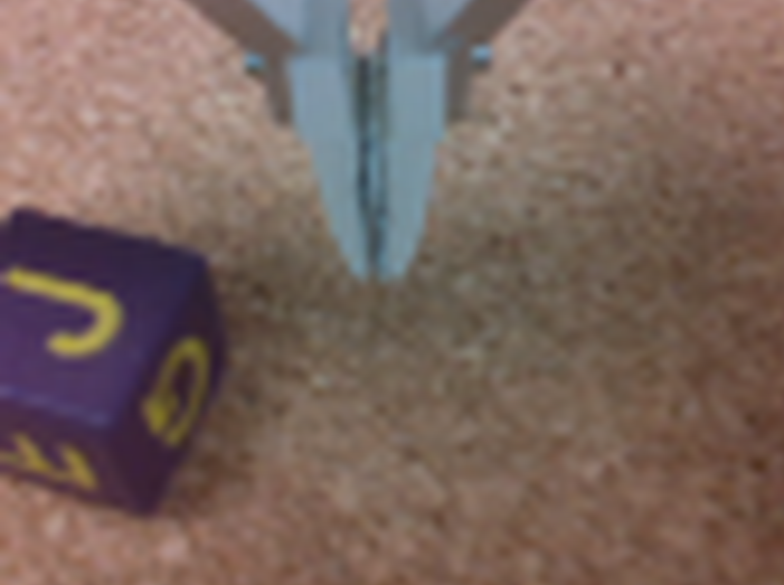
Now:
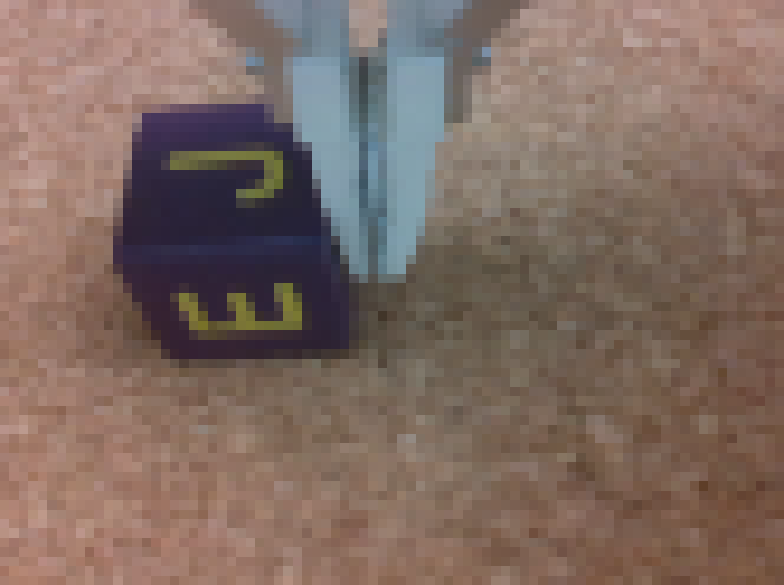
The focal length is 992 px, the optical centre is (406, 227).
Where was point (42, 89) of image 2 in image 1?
out of view
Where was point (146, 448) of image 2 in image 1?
out of view
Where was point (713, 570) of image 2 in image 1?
out of view
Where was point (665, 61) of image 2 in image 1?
[114, 134]
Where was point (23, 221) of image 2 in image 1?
out of view
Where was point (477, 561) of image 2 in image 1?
out of view
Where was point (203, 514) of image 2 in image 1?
out of view
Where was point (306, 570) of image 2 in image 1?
out of view
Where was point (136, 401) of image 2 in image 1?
out of view
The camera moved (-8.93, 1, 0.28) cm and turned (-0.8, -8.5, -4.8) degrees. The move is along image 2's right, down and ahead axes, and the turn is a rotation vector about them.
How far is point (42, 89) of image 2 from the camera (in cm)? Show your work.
In image 1: out of view, so can't triangulate
Depth by eye ~ 23.8 cm
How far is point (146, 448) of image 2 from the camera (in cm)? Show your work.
In image 1: out of view, so can't triangulate
Depth by eye ~ 18.1 cm
